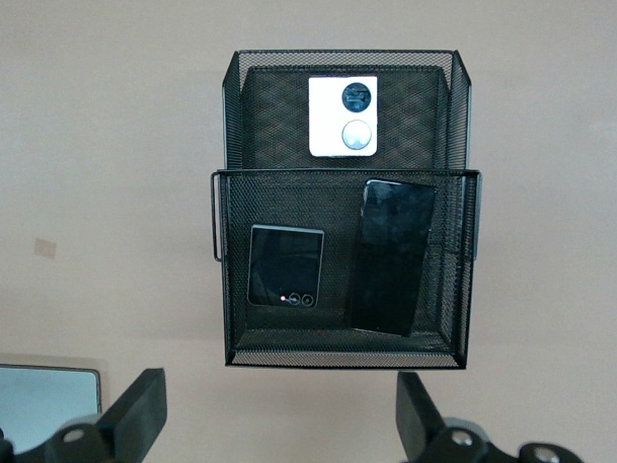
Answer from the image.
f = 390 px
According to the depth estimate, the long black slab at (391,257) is 40.4 centimetres from the camera.
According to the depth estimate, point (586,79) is 49.4 centimetres from the camera.
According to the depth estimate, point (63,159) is 52.9 centimetres from the camera.
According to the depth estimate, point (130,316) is 55.6 centimetres from the camera.
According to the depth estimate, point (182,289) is 54.8 centimetres from the camera.
